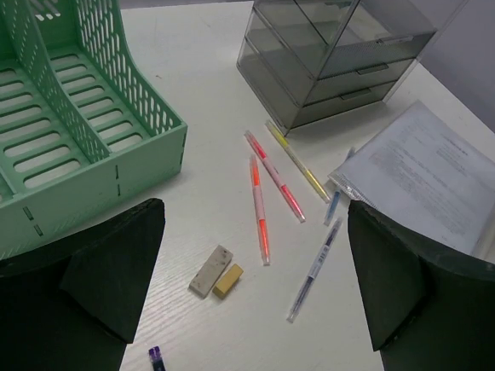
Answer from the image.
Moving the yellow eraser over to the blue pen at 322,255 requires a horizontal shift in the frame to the right.
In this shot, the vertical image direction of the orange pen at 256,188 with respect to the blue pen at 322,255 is up.
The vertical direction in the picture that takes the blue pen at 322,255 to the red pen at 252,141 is up.
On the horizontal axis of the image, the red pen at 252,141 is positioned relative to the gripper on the left.
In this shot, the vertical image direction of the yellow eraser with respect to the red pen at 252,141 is down.
